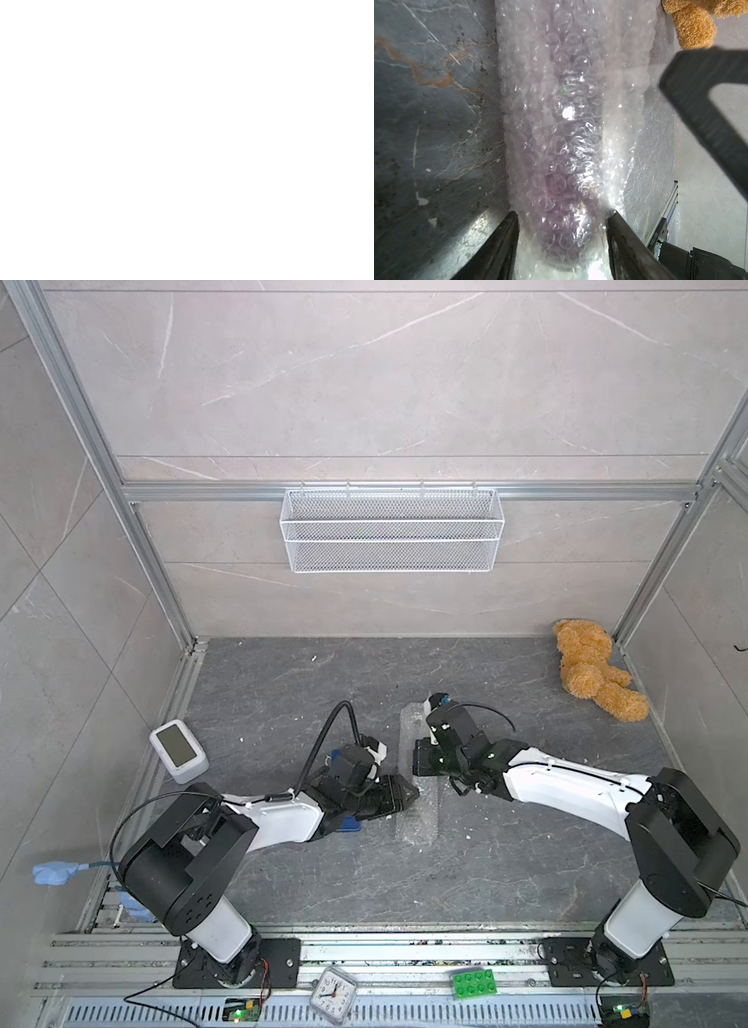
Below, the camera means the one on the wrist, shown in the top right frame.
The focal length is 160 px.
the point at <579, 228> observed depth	8.2 cm.
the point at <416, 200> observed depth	8.0 cm.
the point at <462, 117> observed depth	9.2 cm.
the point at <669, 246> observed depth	35.3 cm.
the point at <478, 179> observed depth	9.9 cm.
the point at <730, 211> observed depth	51.0 cm.
